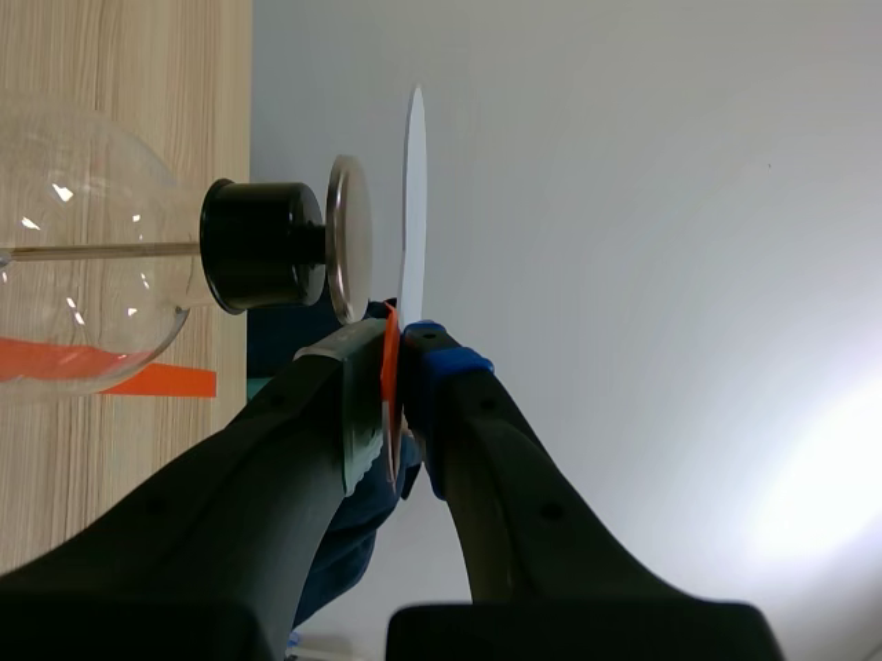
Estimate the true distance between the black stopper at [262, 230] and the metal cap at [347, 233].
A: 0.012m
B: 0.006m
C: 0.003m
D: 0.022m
D
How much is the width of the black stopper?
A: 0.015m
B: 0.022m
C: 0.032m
C
